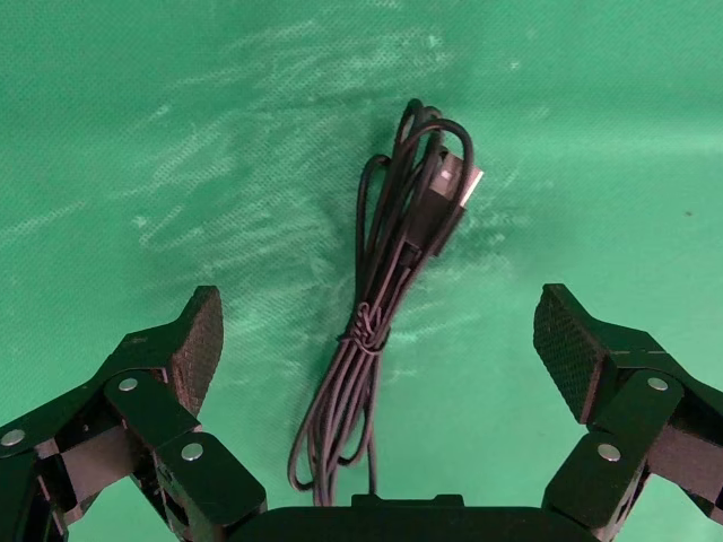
### How far from the camera would you say the spot at pixel (260, 194) is, in centimetres?
15.9 cm.

### Find a USB plug. Give the pixel, then the depth in centimetres.
(450, 186), 15.5 cm

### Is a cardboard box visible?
No.

### depth from camera for the spot at pixel (225, 492)
Give it in centimetres.
7.3 cm.

